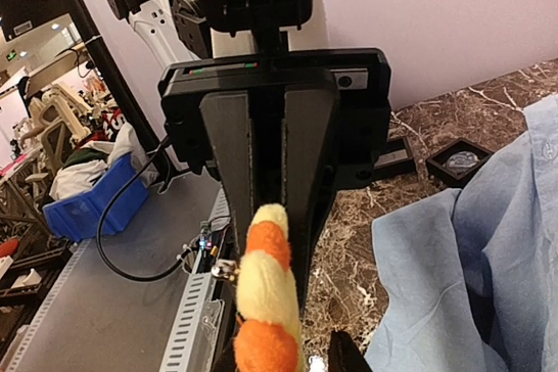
Q: If you want to line up with the garment at 532,234, is it a left or a right move?
A: right
